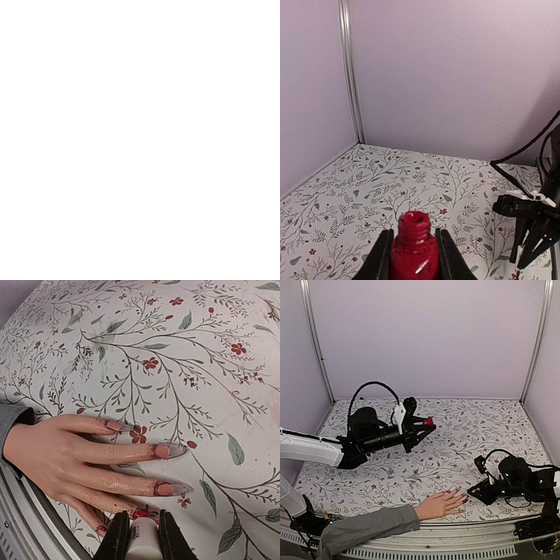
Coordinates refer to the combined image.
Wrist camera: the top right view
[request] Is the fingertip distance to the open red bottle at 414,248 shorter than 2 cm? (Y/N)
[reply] N
